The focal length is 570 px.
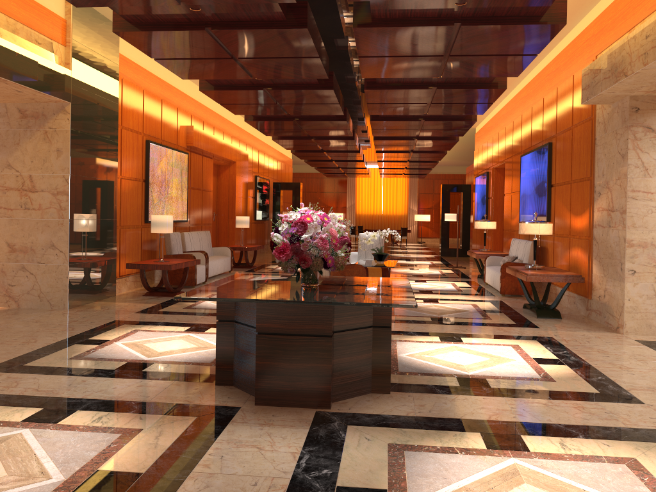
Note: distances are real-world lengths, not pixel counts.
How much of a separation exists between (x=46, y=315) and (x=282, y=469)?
532 cm

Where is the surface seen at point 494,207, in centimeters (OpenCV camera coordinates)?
(429, -40, 1465)

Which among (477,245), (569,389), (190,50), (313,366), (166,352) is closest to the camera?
(313,366)

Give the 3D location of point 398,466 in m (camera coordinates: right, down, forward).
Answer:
(0.37, 1.26, 2.94)

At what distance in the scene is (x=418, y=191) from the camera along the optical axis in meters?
31.1

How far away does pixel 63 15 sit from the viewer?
7453 mm

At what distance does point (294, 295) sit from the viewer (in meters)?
3.90

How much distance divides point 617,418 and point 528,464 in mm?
1103

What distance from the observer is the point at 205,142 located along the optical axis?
41.8 ft

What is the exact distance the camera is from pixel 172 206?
11.1 m

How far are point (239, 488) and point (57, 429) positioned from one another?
137cm

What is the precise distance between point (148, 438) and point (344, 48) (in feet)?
25.5

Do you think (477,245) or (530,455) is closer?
(530,455)

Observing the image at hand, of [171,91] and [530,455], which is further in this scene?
[171,91]

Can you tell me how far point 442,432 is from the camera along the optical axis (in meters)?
3.44

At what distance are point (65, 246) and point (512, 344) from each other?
571cm

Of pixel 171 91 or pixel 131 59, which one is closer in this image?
pixel 131 59

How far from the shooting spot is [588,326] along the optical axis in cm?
699

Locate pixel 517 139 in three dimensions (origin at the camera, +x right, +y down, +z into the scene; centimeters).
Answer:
(396, -174, 1187)

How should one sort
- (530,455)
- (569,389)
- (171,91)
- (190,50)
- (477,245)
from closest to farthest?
1. (530,455)
2. (569,389)
3. (190,50)
4. (171,91)
5. (477,245)

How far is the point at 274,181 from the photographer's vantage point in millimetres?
21271

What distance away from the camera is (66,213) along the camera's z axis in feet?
24.7

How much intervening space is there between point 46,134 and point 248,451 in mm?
6041
